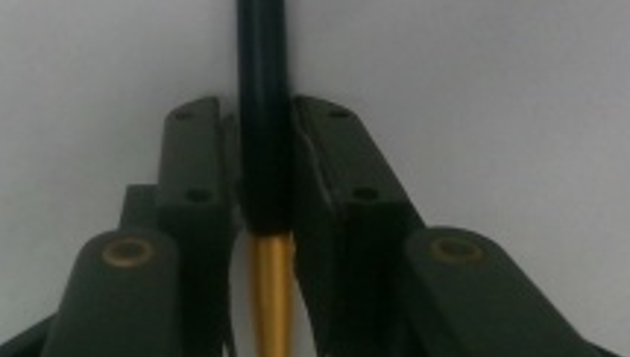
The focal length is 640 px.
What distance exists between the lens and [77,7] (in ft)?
0.315

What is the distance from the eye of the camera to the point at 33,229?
0.350ft

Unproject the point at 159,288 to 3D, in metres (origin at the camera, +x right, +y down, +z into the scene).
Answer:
(-0.015, 0.011, 0.061)

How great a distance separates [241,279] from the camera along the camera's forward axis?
3.94 inches

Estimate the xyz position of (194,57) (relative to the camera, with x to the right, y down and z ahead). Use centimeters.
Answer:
(-2.0, -2.0, 10.2)

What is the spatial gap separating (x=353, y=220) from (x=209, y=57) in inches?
1.69

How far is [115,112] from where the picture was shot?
103 millimetres

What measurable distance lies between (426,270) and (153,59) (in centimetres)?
5.8

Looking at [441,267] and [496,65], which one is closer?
[441,267]

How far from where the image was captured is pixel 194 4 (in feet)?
0.326

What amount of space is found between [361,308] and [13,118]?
6.5 cm

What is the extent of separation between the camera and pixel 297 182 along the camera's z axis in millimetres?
89

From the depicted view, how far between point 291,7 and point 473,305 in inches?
2.29

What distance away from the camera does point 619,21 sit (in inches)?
4.45

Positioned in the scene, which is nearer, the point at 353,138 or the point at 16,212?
the point at 353,138

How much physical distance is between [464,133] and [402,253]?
0.049m

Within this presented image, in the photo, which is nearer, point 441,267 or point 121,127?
point 441,267

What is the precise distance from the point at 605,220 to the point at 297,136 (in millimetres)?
65

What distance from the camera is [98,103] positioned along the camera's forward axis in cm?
10.2

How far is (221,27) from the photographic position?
0.101 m

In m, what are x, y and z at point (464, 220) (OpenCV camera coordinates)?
(0.025, 0.007, 0.120)
